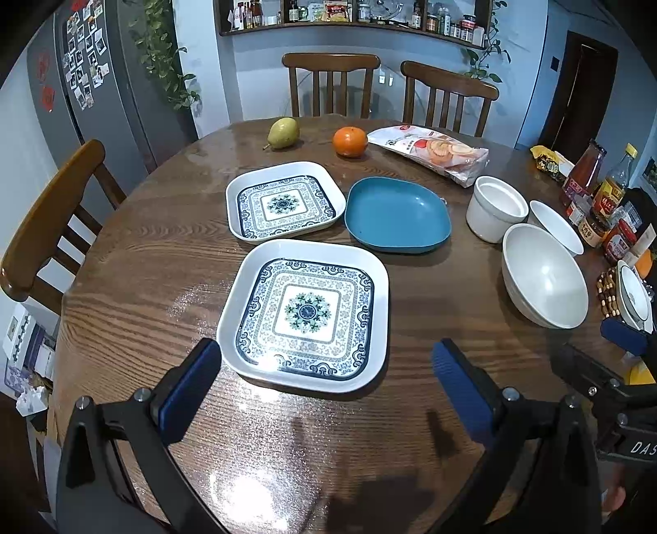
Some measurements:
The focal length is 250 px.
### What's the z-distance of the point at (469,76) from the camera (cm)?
85.8

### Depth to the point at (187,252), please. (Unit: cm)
28.3

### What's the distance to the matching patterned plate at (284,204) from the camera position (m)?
0.326

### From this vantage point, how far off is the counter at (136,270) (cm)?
26.5

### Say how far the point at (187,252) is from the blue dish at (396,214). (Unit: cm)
27.5

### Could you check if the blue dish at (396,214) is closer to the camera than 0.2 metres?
nope

